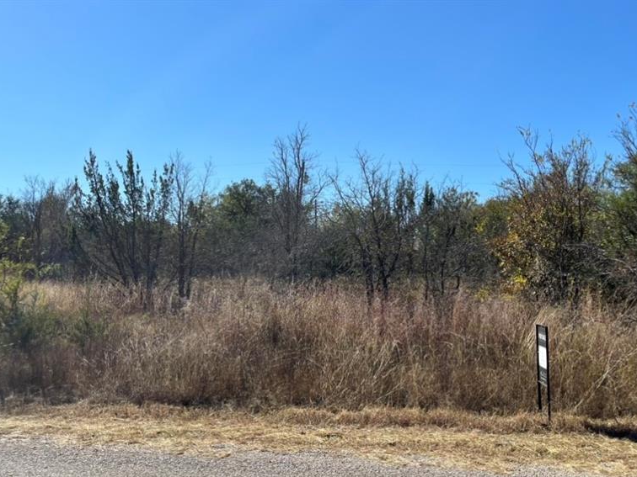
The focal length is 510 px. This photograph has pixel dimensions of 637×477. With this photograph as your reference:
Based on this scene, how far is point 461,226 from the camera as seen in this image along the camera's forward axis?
1316 centimetres

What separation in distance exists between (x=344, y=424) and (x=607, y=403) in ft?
9.25

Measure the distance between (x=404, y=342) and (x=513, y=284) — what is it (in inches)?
190

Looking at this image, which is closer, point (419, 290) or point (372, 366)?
point (372, 366)

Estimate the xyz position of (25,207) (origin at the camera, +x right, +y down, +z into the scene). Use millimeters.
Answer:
(-15933, -1693, 27968)

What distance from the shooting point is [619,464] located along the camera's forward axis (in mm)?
4019

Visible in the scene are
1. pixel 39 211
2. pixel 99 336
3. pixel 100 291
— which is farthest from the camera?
pixel 39 211

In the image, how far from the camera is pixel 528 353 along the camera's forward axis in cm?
618

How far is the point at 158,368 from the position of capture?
6156mm

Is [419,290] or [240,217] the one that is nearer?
[419,290]

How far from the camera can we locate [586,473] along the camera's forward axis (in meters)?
3.84

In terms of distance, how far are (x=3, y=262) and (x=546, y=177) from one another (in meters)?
9.65

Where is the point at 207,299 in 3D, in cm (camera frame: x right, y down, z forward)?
(-185, 101, 857)

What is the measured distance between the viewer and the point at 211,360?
6.27m

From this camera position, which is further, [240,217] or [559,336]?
[240,217]

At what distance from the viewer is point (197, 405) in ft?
18.8

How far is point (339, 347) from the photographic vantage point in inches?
253

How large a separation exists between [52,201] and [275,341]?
25373mm

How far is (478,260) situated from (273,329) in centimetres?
727

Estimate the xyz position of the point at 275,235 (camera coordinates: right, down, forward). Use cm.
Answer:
(-122, -9, 1448)

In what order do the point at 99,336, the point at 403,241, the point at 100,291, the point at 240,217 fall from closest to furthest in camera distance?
the point at 99,336 < the point at 100,291 < the point at 403,241 < the point at 240,217

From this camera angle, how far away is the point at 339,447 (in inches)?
173

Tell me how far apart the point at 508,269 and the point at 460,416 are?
20.6 feet
